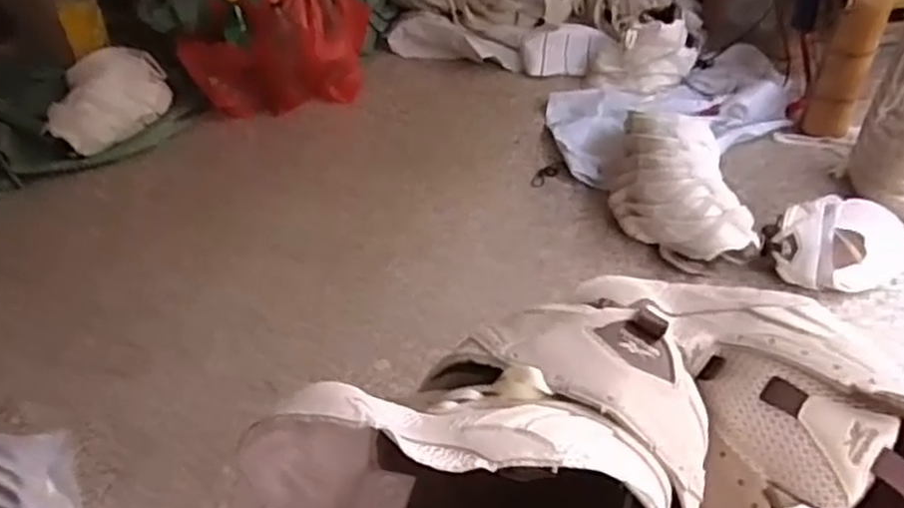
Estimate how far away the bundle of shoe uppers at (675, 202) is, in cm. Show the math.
Edges: (683, 114), (684, 271)
True size ~ 26.8 cm
Size in pixels = sqrt((684 - 683)**2 + (271 - 114)**2) = 157 px
Focal length ~ 770 px
Distance = focal length * true size / size in pixels = 770 * 26.8 / 157 = 131.4 cm
